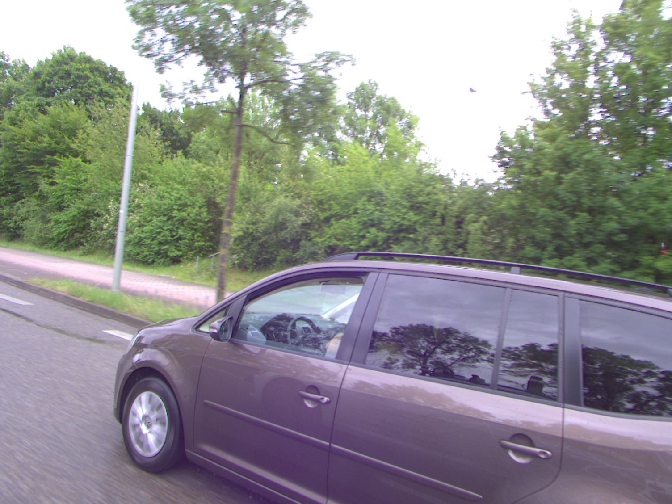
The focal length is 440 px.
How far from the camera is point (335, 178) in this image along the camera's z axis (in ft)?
60.6

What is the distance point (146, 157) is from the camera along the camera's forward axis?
28.8 m

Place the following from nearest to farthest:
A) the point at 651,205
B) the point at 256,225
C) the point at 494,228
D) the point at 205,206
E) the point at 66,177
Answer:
the point at 651,205 → the point at 494,228 → the point at 256,225 → the point at 205,206 → the point at 66,177

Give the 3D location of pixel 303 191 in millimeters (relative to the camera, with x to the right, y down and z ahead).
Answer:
(-1265, -2321, 17758)

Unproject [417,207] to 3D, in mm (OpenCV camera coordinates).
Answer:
(2730, -1433, 14606)

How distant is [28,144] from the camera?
3028 cm

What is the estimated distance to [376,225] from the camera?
1610 cm

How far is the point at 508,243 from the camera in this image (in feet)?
40.5

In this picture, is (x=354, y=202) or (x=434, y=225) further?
(x=354, y=202)

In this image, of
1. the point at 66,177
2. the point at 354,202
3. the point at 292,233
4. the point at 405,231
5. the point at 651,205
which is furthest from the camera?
the point at 66,177

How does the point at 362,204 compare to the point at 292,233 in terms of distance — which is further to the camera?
the point at 292,233

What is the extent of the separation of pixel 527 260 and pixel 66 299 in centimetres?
1160

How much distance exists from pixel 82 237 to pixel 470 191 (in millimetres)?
24150

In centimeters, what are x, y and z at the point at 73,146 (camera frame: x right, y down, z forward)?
(-1507, -581, 2637)

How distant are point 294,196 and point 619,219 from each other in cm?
1325

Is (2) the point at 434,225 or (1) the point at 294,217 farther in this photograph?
(1) the point at 294,217

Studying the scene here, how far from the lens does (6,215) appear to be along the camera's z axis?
106ft

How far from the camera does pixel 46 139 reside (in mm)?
30319

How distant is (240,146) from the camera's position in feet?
26.6

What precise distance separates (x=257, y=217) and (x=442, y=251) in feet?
26.9

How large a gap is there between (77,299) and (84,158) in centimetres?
2555

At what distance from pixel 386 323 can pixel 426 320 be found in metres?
1.68

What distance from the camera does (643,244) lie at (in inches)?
417
